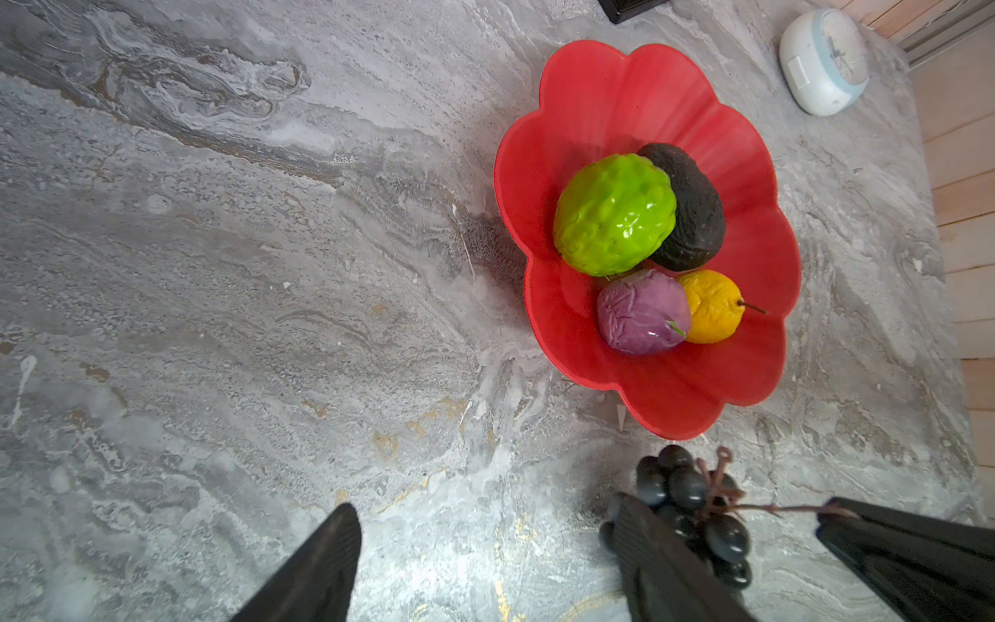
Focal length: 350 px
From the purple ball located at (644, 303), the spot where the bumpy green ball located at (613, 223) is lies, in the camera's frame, 25 millimetres left, 41 millimetres up and 17 millimetres back.
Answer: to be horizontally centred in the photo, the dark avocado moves left.
